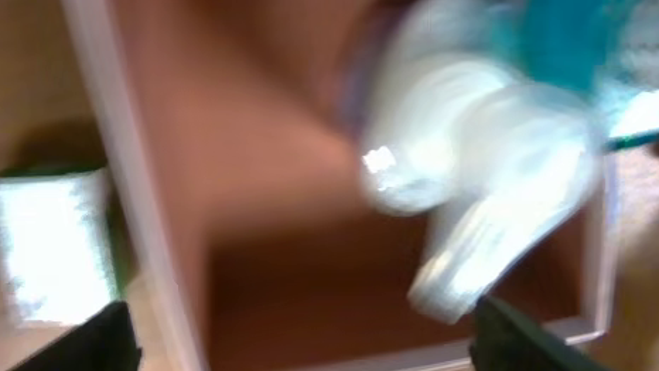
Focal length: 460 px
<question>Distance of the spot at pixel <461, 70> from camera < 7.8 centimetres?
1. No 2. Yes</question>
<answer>1</answer>
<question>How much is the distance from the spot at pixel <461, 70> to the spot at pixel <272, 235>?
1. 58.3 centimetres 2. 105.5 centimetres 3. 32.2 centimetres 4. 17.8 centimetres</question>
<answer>4</answer>
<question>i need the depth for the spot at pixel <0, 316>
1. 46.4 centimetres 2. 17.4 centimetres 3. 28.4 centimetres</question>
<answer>3</answer>
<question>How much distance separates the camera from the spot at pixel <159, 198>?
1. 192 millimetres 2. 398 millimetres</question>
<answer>1</answer>
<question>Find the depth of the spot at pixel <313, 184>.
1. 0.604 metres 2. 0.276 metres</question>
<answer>2</answer>
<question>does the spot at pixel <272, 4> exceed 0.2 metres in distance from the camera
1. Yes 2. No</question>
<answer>1</answer>
